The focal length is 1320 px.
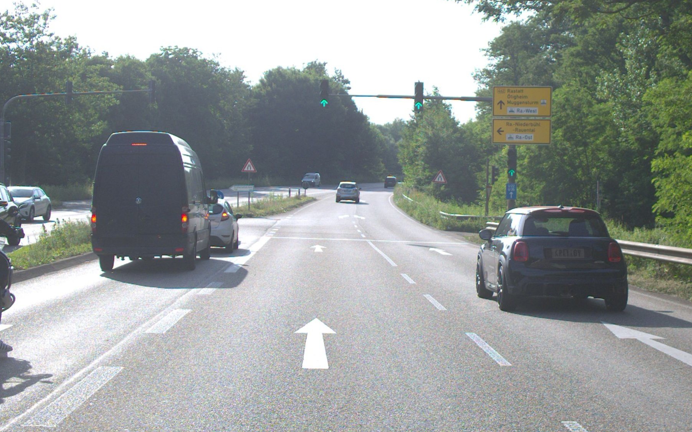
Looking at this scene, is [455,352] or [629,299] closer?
[455,352]

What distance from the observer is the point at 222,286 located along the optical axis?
22.6 meters

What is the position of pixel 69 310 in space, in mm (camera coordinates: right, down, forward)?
(-3687, 1260, 17609)

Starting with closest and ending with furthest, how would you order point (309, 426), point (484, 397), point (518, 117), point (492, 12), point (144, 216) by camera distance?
point (309, 426)
point (484, 397)
point (144, 216)
point (492, 12)
point (518, 117)

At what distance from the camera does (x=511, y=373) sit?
38.9ft

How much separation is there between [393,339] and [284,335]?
1.22 metres

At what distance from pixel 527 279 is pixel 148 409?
8194mm

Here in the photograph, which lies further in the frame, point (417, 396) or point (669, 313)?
point (669, 313)

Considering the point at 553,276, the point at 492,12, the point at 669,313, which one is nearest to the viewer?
the point at 553,276

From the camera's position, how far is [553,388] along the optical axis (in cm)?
1082

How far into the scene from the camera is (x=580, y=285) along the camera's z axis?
16705mm

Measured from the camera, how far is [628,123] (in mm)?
74667

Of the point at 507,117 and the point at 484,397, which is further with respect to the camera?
the point at 507,117

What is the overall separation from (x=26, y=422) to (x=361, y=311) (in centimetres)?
913

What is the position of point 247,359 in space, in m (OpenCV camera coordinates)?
(-0.94, 1.36, 12.56)

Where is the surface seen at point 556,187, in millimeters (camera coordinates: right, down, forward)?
(12393, -1681, 77506)

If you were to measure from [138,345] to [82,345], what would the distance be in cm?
65

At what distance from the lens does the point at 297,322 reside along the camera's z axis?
53.4 ft

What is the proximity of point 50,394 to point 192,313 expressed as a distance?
7060mm

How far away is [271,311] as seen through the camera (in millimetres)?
17676

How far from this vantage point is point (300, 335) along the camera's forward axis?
14810 millimetres

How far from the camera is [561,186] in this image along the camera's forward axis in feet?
251

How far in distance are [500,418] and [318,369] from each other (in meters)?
2.89
